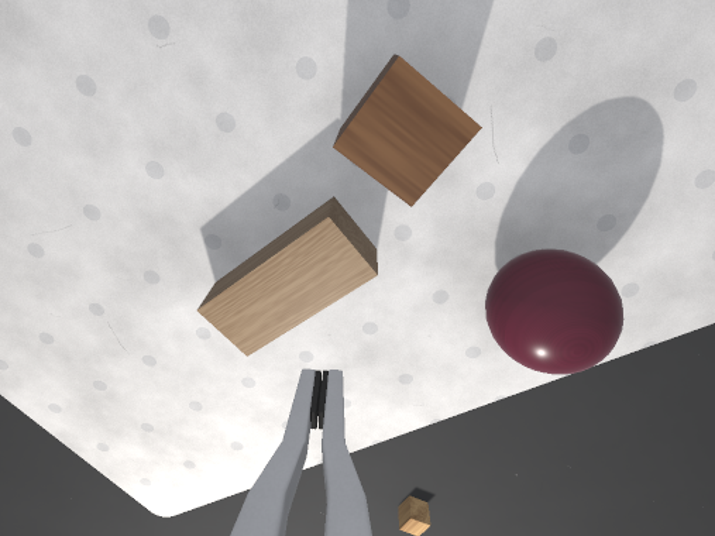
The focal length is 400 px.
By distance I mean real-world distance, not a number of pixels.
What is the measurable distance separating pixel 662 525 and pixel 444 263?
337mm

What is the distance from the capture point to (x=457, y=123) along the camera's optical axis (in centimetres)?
16.3

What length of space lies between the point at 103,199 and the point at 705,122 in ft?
1.082

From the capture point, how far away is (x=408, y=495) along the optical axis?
0.362m

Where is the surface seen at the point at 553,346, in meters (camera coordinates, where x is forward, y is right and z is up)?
(0.193, 0.093, -0.037)

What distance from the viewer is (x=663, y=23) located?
181mm

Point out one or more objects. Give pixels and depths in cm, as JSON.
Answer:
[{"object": "block", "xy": [405, 131], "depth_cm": 16.6}, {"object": "ball", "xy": [554, 312], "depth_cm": 19.0}, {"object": "cube", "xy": [413, 515], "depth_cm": 34.9}]

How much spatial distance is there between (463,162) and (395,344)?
0.131 meters

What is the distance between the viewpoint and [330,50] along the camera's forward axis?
191 millimetres

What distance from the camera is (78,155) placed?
0.221 m

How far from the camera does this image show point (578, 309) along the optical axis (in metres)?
0.188

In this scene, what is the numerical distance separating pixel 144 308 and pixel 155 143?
115 millimetres

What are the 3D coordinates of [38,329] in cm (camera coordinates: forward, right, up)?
(28.4, -22.5, -4.3)

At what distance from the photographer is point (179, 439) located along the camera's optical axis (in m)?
0.336

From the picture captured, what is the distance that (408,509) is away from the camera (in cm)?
35.4
